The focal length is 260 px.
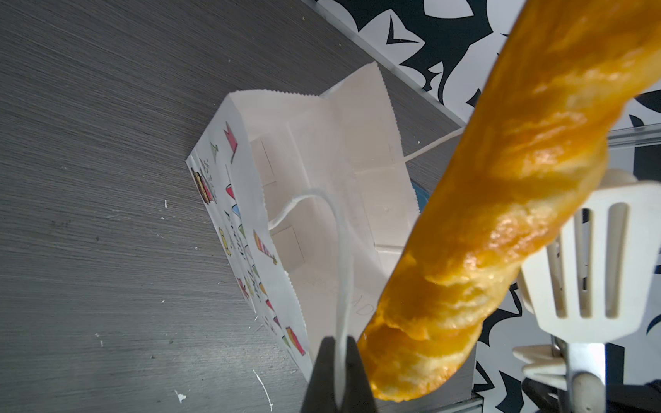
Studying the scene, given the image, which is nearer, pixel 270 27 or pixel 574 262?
pixel 574 262

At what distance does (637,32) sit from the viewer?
55mm

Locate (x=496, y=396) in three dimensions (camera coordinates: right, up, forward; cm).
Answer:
(49.0, -52.4, 76.0)

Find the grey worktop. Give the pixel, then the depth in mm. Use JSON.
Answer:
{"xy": [75, 185], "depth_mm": 298}

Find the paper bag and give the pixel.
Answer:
(317,152)

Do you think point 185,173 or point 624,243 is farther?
point 185,173

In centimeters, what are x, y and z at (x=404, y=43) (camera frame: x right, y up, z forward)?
(15.7, 32.3, 55.2)

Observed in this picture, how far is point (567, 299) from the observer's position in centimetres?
12.9

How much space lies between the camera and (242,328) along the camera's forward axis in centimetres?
40.1

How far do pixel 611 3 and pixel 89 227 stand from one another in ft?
1.400

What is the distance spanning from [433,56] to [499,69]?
0.594 m

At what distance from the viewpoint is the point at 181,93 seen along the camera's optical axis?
0.357 metres

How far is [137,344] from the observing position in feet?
1.080

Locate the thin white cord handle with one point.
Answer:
[343, 260]

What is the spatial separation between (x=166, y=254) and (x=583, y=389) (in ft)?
1.368

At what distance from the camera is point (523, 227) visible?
0.247 feet

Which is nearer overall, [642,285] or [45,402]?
[642,285]

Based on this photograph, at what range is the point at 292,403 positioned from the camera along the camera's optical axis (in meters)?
0.446

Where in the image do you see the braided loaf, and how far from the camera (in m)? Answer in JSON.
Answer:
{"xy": [497, 232], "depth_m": 0.078}

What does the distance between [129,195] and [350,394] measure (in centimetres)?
36.6

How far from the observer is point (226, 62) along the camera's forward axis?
0.390 meters
